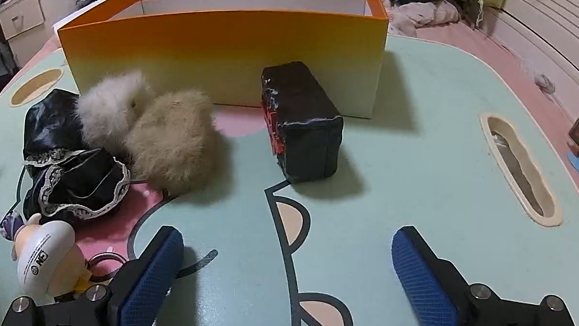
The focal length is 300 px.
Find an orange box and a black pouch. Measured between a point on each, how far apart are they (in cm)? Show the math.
Orange box: at (220, 45), depth ≈ 16.1 cm
Black pouch: at (306, 123), depth ≈ 12.2 cm
Gap in the image plane ≈ 6.8 cm
Depth gap = 16.1 − 12.2 = 3.9 cm
Distance = √(gap in the image plane² + depth gap²) = √(6.8² + 3.9²) = 7.8 cm
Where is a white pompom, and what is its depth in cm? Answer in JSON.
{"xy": [114, 108], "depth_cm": 13.3}
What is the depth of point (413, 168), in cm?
15.2
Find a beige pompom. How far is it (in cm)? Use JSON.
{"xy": [171, 137], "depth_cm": 12.8}
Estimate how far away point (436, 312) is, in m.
0.07
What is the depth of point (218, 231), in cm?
12.6
